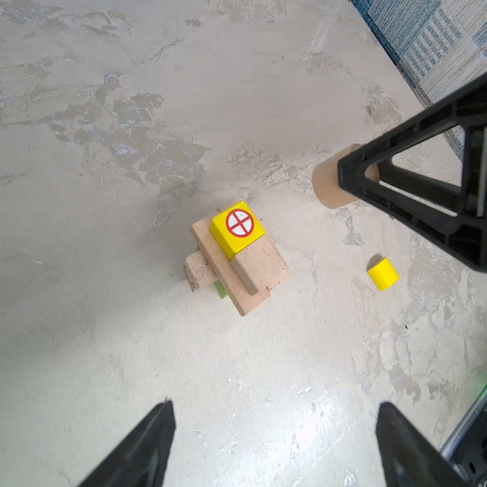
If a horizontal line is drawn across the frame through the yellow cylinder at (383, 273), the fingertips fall below it.
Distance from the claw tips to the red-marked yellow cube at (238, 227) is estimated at 12cm.
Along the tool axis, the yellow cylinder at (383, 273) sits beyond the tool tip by 24cm.
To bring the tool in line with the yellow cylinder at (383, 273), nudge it right.
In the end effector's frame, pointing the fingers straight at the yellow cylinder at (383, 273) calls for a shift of 14cm to the right and 12cm down.
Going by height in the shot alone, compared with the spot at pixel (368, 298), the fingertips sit lower.
